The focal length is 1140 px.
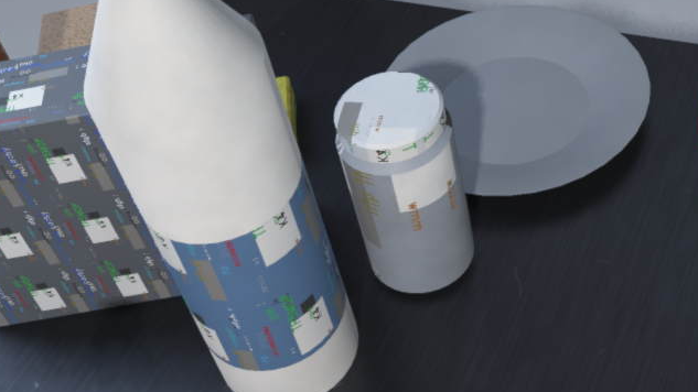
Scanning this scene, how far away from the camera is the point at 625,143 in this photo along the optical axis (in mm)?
736

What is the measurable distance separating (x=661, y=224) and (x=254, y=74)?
31.6 cm

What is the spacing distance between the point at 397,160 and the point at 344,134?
3.3cm

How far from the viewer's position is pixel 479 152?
30.61 inches

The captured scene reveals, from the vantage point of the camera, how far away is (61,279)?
72.9cm

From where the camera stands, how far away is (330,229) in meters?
0.763

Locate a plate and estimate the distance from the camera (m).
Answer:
[532,94], 0.805 m

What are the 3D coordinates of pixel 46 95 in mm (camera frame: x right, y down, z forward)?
(-170, -57, 645)

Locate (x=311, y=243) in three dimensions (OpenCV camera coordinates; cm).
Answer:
(-2.0, 2.6, 60.5)

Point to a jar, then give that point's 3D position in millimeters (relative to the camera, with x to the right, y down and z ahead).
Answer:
(405,181), at (31, -8, 630)

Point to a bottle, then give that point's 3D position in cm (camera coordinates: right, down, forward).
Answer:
(214, 170), at (-6.2, -1.2, 52.8)

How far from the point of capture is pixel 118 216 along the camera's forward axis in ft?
2.262

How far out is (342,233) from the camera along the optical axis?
758mm

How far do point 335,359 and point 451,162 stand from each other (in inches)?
5.30

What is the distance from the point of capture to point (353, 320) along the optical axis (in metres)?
0.689

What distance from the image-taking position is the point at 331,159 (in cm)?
80.7

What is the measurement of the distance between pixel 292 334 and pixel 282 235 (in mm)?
75
